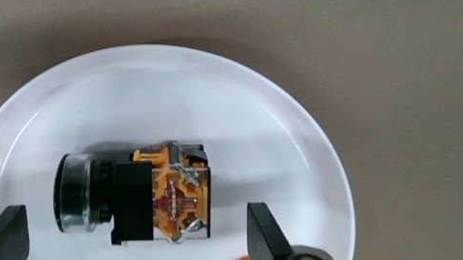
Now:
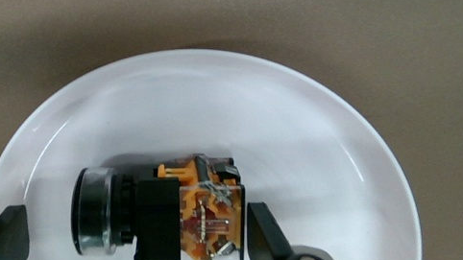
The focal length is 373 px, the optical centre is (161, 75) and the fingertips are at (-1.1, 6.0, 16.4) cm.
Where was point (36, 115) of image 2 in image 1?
[10, 103]
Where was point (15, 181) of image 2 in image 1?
out of view
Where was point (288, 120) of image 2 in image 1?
[248, 114]
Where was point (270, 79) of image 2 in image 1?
[231, 76]
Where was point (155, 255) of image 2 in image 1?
[130, 232]
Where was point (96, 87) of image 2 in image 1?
[69, 78]
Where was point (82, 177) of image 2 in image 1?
[63, 162]
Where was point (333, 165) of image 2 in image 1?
[284, 155]
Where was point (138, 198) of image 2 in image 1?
[115, 180]
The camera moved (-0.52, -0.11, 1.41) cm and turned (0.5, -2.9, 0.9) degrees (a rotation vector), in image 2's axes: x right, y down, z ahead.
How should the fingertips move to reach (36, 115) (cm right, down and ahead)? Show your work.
In image 1: (10, 103)
Lens distortion: small
Corrected for the turn = (10, 103) rotated by (-0.5, 2.9, -0.9) degrees = (32, 108)
Disparity in y = 108 − 115 = -7 px, too small to triangulate
Estimated depth ≈ 15.5 cm
Right of the camera = (x − centre x) × depth / focal length = (36 − 161) × 15.5 / 373 = -5.2 cm
Down from the camera = (y − centre y) × depth / focal length = (115 − 75) × 15.5 / 373 = 1.7 cm
Offset = (right, down, depth) − fingertips = (-5.2, 1.7, 15.5) − (-1.1, 6.0, 16.4) = (-4.1, -4.3, -0.9) cm
Would the fingertips close on that exact spot? no
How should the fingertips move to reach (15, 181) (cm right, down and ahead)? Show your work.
In image 1: out of view, so can't triangulate
Estimated depth ≈ 16.6 cm
Right of the camera = (x − centre x) × depth / focal length = (15 − 161) × 16.6 / 373 = -6.5 cm
Down from the camera = (y − centre y) × depth / focal length = (181 − 75) × 16.6 / 373 = 4.7 cm
Offset = (right, down, depth) − fingertips = (-6.5, 4.7, 16.6) − (-1.1, 6.0, 16.4) = (-5.4, -1.3, 0.2) cm
Would the fingertips close on that exact spot? no
